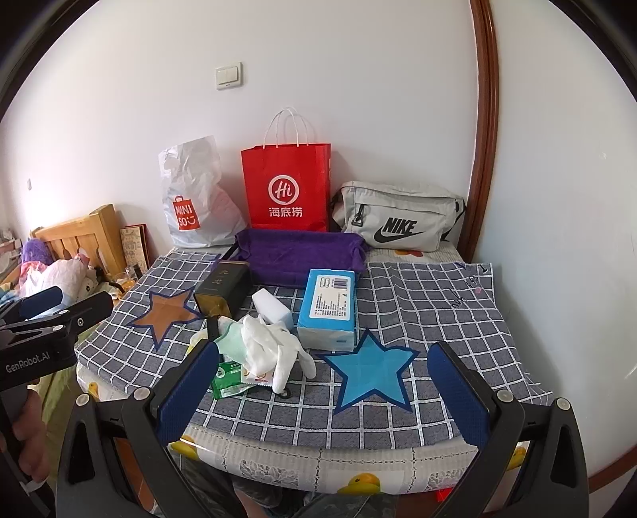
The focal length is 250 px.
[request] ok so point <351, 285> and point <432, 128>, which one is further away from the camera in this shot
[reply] point <432, 128>
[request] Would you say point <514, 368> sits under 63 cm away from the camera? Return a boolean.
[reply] True
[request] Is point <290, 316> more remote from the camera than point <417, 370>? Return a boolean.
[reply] True
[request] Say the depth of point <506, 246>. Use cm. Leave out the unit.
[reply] 56.7
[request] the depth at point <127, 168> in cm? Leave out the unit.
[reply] 69.9
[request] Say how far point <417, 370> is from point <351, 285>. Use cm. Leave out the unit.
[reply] 19.3
